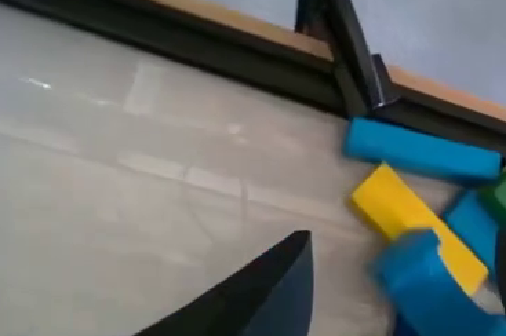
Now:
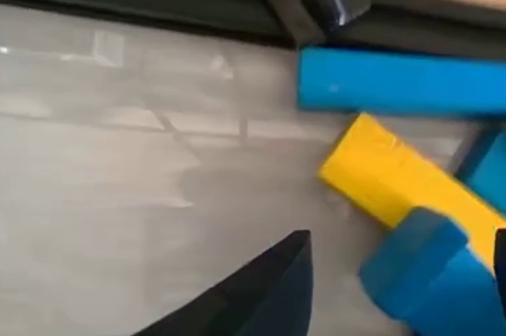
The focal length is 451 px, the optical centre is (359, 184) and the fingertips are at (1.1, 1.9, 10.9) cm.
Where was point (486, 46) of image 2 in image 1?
[467, 134]
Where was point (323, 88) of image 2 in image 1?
[363, 142]
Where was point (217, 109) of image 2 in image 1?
[289, 145]
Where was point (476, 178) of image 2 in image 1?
[451, 218]
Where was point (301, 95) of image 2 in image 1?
[347, 145]
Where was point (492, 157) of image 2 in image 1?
[463, 206]
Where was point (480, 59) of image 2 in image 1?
[463, 142]
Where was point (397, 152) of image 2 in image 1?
[403, 191]
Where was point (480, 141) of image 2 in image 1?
[456, 196]
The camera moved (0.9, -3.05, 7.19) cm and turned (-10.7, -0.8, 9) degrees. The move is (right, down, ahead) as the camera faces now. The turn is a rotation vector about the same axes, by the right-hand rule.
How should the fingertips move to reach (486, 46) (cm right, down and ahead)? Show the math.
Match in image 1: (467, 134)
Lens distortion: small
Without the rotation = (467, 134) rotated by (10.7, 0.8, -9) degrees = (462, 28)
Shift in x = 462 − 486 = -24 px
Pixels from centre = 462 − 359 = 103 px
Depth = (focal length × move right − pixels from centre × move ahead) ÷ shift = (451 × 0.9 − 103 × 7.19) ÷ (-24) = (405.9 − 740.57) ÷ (-24) = -334.67 ÷ (-24) = 13.9 cm
Right of the camera = (x − centre x) × depth ÷ focal length = (486 − 359) × 13.9 ÷ 451 = 3.9 cm
Down from the camera = (y − centre y) × depth ÷ focal length = (46 − 184) × 13.9 ÷ 451 = -4.3 cm
Offset = (right, down, depth) − fingertips = (3.9, -4.3, 13.9) − (1.1, 1.9, 10.9) = (2.8, -6.2, 3.0) cm
Would closing now pinch that exact spot? no
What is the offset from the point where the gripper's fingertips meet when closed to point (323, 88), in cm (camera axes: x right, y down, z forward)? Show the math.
Match in image 1: (363, 142)
Lens distortion: small
Without the rotation = (363, 142) rotated by (10.7, 0.8, -9) degrees = (356, 54)
Shift in y = 54 − 88 = -34 px
Pixels from centre = 54 − 184 = -130 px
Depth = (focal length × move down − pixels from centre × move ahead) ÷ shift = (451 × (-3.05) − (-130) × 7.19) ÷ (-34) = (-1375.55 − (-934.7)) ÷ (-34) = -440.85 ÷ (-34) = 13.0 cm
Right of the camera = (x − centre x) × depth ÷ focal length = (323 − 359) × 13.0 ÷ 451 = -1.0 cm
Down from the camera = (y − centre y) × depth ÷ focal length = (88 − 184) × 13.0 ÷ 451 = -2.8 cm
Offset = (right, down, depth) − fingertips = (-1.0, -2.8, 13.0) − (1.1, 1.9, 10.9) = (-2.1, -4.7, 2.1) cm
Would closing now pinch that exact spot? no
